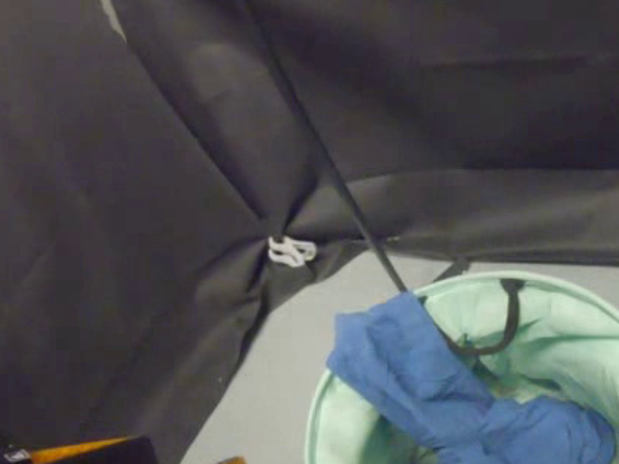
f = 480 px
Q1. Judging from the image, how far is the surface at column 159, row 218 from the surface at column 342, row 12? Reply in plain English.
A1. Close to 63.3cm.

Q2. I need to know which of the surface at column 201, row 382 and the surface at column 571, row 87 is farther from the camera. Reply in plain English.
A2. The surface at column 201, row 382, by depth.

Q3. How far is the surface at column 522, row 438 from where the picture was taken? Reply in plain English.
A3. Approximately 45.3cm.

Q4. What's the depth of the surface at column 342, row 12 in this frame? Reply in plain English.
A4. The camera is 72.7cm from the surface at column 342, row 12.

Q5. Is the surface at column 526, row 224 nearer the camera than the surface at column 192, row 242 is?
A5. Yes

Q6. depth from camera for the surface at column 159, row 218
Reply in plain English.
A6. Roughly 108.1cm from the viewpoint.

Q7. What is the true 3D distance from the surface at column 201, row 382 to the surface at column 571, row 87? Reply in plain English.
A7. About 116.8cm apart.

